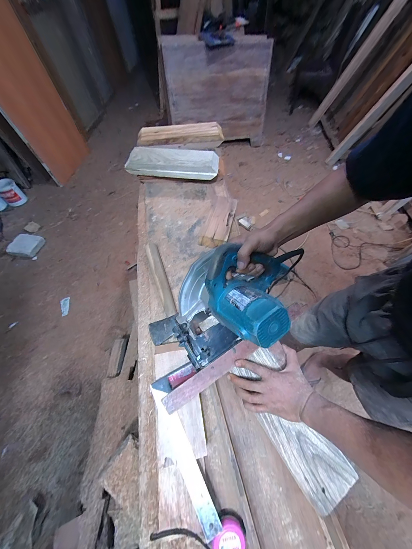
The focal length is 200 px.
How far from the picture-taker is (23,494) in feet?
3.348

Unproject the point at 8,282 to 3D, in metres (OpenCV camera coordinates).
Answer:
(-1.707, 0.072, 1.734)

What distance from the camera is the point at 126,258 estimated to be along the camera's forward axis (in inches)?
71.48

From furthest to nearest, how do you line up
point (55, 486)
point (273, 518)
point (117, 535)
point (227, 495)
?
point (55, 486)
point (117, 535)
point (227, 495)
point (273, 518)

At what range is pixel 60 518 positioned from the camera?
99.6cm

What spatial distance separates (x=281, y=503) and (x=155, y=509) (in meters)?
0.278

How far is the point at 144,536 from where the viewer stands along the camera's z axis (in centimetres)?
43.0

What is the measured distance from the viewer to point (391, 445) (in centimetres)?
25.6

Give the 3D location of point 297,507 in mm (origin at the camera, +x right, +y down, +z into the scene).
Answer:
(187, 475, 407)

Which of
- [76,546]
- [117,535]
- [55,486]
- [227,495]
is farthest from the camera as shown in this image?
[55,486]

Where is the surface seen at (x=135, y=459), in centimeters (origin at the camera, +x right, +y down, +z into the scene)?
(-20.6, 54.1, 58.5)

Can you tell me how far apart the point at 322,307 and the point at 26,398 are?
180.8cm

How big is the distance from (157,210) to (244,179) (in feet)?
5.588

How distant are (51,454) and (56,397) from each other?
0.955 ft

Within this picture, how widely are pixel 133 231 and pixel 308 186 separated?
1966mm

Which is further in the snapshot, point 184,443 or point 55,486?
point 55,486

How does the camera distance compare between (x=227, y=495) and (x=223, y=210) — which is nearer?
(x=227, y=495)

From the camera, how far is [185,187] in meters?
0.921

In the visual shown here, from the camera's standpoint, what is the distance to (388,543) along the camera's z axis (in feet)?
2.734

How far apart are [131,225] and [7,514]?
6.652 feet

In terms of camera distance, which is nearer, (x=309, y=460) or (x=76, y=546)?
(x=309, y=460)

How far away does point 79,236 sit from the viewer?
1.985 meters

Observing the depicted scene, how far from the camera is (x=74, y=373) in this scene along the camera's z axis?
1396 mm
